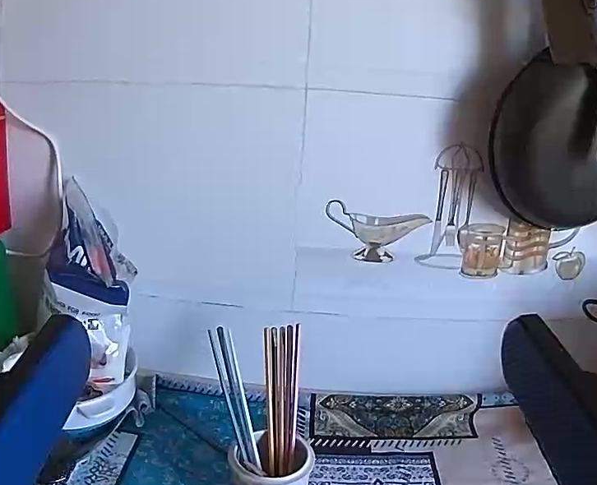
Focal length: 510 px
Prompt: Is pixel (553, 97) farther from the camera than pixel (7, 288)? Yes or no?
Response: no

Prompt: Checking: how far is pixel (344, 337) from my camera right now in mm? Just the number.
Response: 704

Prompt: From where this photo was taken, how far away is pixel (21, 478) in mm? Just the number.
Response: 80

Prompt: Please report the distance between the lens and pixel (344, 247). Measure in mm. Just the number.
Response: 660

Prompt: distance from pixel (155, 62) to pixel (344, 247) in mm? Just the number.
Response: 342

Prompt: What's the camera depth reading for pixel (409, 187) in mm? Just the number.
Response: 627

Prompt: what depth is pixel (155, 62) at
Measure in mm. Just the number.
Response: 594

